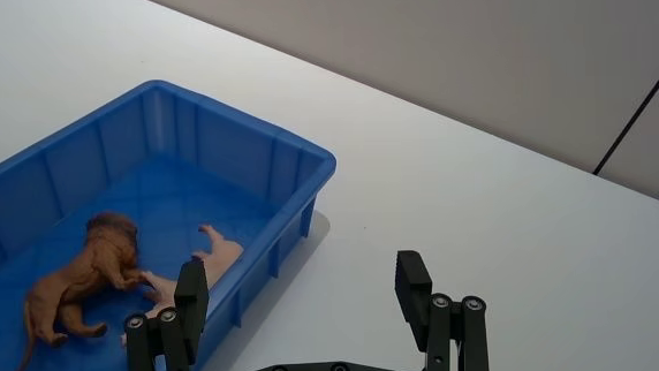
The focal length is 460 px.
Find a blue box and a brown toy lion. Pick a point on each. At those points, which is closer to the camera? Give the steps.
Blue box: at (166, 156), depth ≈ 41.5 cm
Brown toy lion: at (107, 259), depth ≈ 28.6 cm
Depths: 28.6 < 41.5
Answer: brown toy lion
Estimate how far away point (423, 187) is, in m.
0.422
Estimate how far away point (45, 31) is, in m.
0.593
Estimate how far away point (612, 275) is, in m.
0.363
